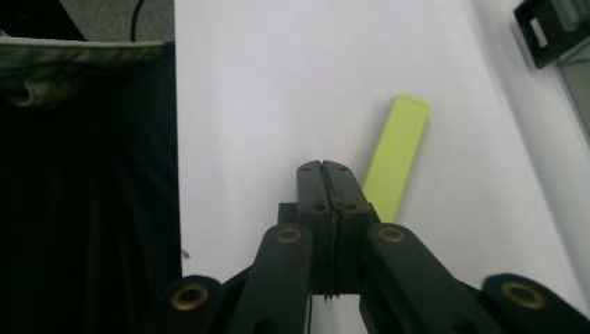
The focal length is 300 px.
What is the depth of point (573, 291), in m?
0.100
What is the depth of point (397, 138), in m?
0.110
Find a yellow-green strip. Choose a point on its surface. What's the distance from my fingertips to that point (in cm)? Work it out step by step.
Where the fingertips would meet: at (318, 184), depth ≈ 11.2 cm
Yellow-green strip: at (390, 167), depth ≈ 10.8 cm
Ahead = object depth − fingertip depth = 10.8 − 11.2 = -0.4 cm
Right of the fingertips ≈ 2.5 cm
Down from the fingertips ≈ -0.6 cm
Total distance = √(ahead² + right² + down²) = √((-0.4)² + 2.5² + (-0.6)²) = 2.6 cm
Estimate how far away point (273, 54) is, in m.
0.131
